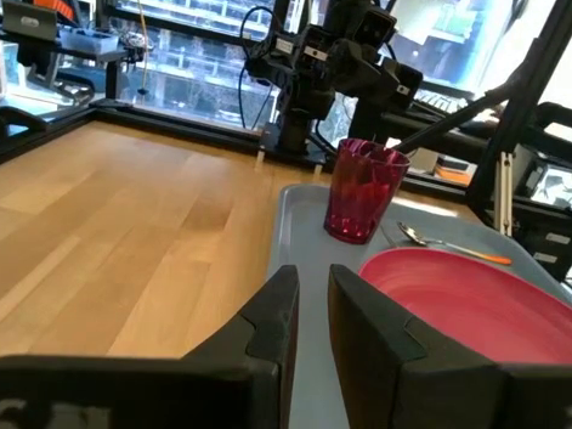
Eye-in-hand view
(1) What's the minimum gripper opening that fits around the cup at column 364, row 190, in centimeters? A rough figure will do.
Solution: I'd put it at 7 centimeters.
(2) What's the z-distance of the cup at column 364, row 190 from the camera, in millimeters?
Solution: About 461 millimeters.
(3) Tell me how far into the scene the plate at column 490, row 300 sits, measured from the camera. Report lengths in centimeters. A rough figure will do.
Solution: 43 centimeters.
